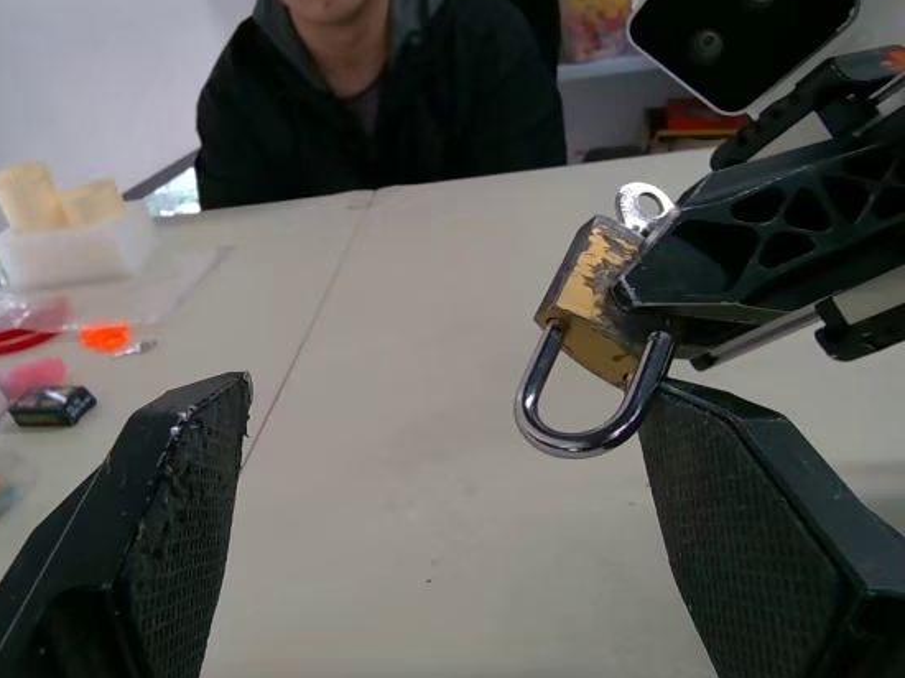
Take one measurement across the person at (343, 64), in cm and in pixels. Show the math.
Real span ≈ 43.7 cm
Endpoints: (204, 82), (544, 40)
Apparent span = √((544 - 204)² + (82 - 40)²) = 343 px
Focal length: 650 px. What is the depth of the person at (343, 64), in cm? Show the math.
Depth = focal length × real span / apparent span = 650 × 43.7 / 343 = 82.8 cm
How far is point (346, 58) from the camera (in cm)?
78.8
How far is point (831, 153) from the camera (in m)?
0.111
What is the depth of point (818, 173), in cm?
10.7
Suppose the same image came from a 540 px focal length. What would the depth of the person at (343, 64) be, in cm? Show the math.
Depth = focal length × real span / apparent span = 540 × 43.7 / 343 = 68.8 cm
